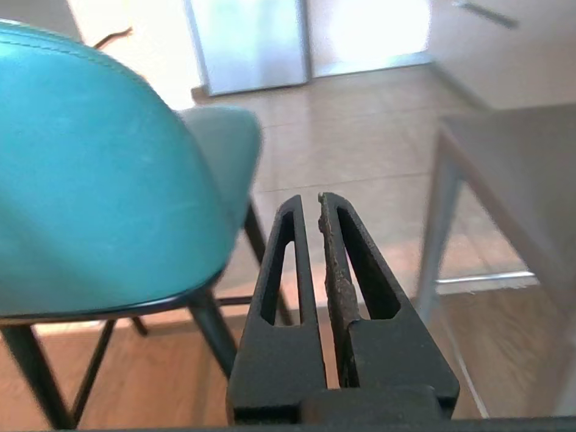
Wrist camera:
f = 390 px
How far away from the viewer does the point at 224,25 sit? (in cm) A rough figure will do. 215cm
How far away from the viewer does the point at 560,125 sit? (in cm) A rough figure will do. 55cm
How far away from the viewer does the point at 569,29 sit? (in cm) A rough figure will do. 115cm
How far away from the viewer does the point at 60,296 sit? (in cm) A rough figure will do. 37cm
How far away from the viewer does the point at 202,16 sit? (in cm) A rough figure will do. 212cm
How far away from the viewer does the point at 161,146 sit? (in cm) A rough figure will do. 29cm
